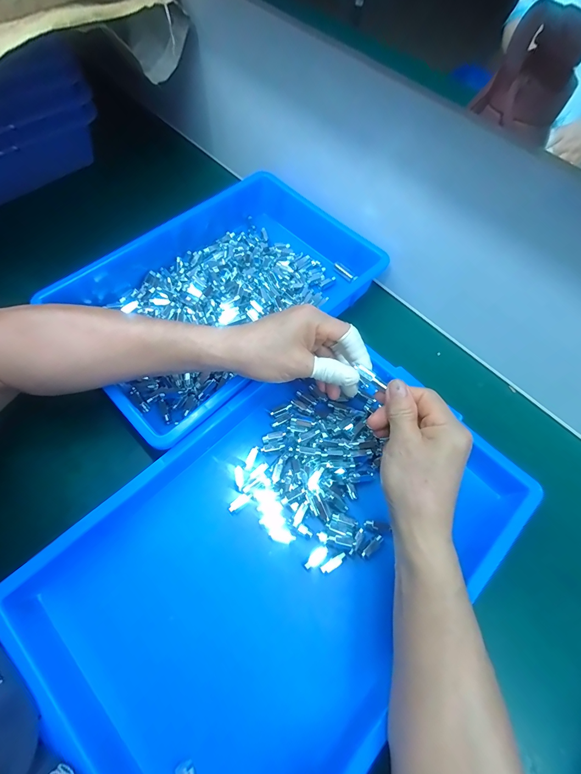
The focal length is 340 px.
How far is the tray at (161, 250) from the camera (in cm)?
44.7
